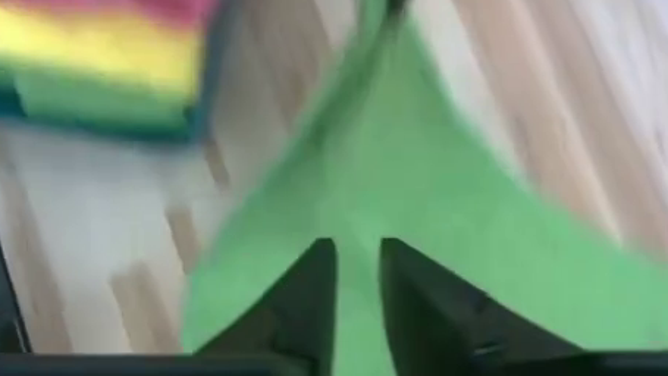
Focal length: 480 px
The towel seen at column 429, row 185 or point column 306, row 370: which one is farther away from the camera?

The towel seen at column 429, row 185.

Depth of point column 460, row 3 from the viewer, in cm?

31.9 cm.

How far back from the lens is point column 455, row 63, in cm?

31.4 cm.

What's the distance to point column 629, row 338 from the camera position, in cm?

30.2 cm.

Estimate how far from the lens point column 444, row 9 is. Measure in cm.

31.7 cm.

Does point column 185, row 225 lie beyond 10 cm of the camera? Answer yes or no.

Yes.

